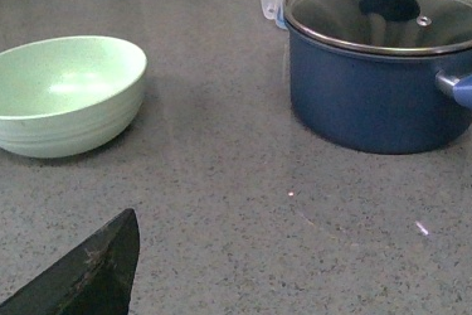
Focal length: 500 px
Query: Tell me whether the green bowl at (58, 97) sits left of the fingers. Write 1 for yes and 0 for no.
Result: 1
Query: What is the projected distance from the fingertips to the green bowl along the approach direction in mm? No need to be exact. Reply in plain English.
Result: The approach depth from the fingertips to the green bowl is about 307 millimeters.
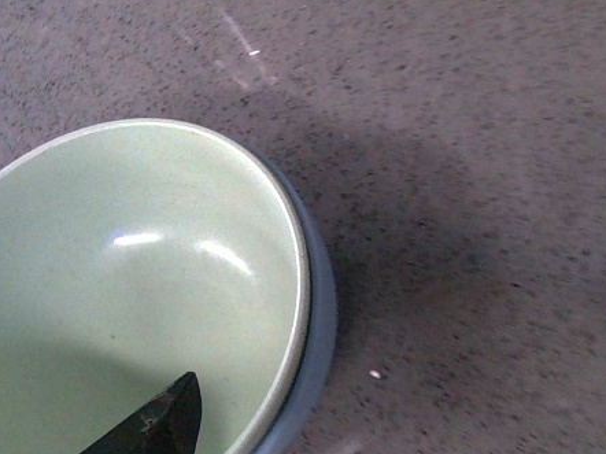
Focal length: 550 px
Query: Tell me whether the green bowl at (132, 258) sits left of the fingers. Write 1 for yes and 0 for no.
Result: 1
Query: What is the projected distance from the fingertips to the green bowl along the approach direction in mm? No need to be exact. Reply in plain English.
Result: The approach depth from the fingertips to the green bowl is about 114 millimeters.
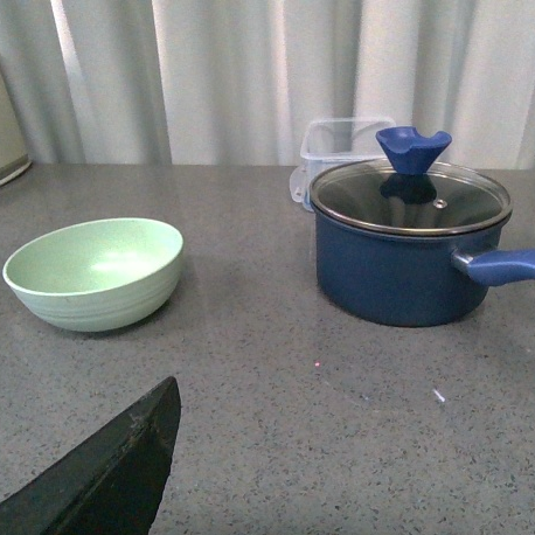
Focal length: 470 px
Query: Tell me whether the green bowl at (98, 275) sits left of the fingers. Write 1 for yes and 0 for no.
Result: 1
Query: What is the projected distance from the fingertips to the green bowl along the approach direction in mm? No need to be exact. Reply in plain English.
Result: The approach depth from the fingertips to the green bowl is about 302 millimeters.
